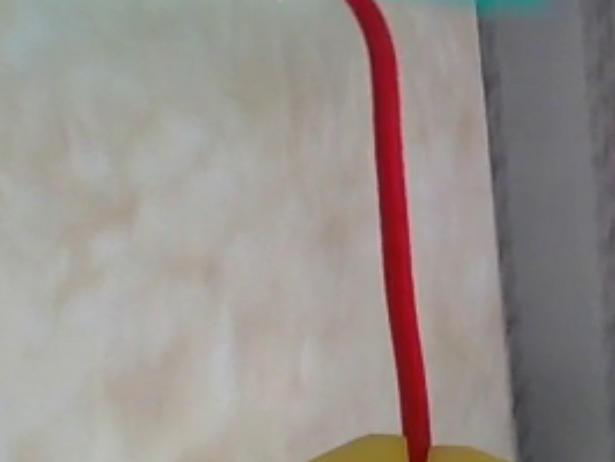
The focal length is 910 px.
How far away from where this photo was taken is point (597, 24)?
585 mm

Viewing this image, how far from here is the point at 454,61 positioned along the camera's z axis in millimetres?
533

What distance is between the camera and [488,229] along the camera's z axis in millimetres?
568

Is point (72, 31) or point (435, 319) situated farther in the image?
point (435, 319)

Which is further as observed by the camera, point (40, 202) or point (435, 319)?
point (435, 319)

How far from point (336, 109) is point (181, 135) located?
0.336 ft

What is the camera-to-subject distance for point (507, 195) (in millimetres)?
654

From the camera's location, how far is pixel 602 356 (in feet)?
2.08

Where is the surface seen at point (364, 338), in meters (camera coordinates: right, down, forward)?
(0.030, 0.054, 0.469)

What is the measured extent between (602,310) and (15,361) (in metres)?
0.43

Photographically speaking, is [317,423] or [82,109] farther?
[317,423]

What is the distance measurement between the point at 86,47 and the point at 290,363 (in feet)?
0.56

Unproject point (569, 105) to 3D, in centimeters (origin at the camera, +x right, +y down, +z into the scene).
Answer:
(18.1, -8.7, 61.0)

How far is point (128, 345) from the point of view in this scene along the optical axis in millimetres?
353

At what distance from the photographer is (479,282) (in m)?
0.56

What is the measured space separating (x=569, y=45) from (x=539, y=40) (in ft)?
0.07

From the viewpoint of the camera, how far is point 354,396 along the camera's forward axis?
1.520 ft

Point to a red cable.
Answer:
(380, 105)
